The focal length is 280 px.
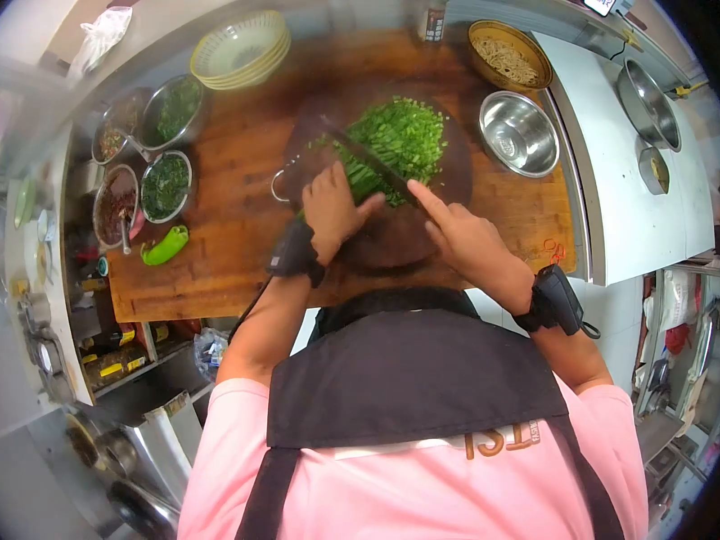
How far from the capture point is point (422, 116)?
423mm

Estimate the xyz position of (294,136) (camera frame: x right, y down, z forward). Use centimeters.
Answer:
(-12.3, -26.3, 48.6)

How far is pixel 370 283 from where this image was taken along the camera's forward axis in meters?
0.495

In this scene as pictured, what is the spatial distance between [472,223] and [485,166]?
0.265 metres

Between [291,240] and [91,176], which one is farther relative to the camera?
[91,176]

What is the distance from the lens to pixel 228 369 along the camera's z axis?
0.814ft

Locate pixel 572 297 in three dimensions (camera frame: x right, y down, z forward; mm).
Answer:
(208, 25, 209)

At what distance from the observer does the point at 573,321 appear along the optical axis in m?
0.207

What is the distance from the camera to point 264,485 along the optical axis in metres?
0.126

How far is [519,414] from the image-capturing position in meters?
0.150

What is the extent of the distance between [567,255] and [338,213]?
50.3cm

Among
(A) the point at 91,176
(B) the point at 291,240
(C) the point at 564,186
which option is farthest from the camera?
(A) the point at 91,176

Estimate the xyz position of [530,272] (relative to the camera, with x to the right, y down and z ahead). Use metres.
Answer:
(0.182, 0.002, 0.254)

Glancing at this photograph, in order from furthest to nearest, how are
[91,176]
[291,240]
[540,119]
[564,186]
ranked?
[91,176] → [564,186] → [540,119] → [291,240]

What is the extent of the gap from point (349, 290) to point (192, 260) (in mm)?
358

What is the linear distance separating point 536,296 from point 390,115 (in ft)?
1.208

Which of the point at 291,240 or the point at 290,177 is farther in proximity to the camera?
the point at 290,177

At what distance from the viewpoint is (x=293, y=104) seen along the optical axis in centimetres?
48.6

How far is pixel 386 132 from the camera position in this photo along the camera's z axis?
42.4cm

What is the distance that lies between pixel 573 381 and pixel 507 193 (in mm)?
362

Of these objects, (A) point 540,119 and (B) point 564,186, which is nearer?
(A) point 540,119

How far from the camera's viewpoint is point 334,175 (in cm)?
40.4

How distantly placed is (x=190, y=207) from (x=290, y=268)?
0.395 metres
